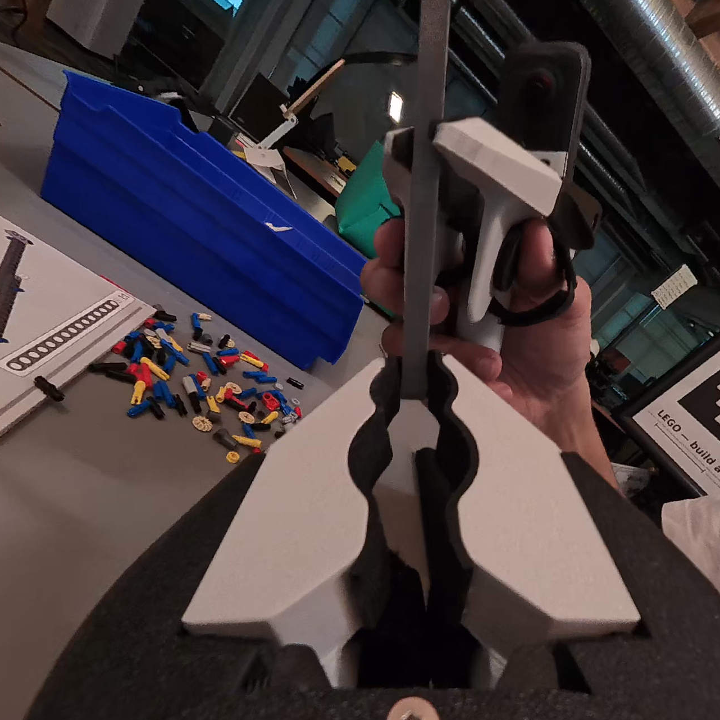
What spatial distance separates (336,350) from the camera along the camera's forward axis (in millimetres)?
472

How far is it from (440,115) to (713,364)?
29.98 inches

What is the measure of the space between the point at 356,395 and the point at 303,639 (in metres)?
0.061

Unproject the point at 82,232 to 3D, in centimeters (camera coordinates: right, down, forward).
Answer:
(-23.0, -10.3, 44.2)

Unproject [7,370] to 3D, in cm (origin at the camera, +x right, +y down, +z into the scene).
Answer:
(-17.7, 0.9, 26.2)

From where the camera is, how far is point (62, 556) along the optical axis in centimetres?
19.9

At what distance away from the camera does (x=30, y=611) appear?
0.176 m

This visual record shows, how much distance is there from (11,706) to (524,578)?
0.180 metres

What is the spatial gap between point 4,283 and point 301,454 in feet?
1.007

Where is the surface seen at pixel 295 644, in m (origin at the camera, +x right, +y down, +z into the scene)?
(-0.008, 0.039, 0.058)

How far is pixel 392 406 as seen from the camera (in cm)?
11.9

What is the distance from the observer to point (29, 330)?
297 mm

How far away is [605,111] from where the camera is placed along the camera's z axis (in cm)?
489.9

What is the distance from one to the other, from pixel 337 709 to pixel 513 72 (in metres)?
0.283

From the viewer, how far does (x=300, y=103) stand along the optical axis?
4.873 feet

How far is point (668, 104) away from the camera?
3274 mm

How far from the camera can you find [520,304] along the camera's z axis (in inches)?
8.10
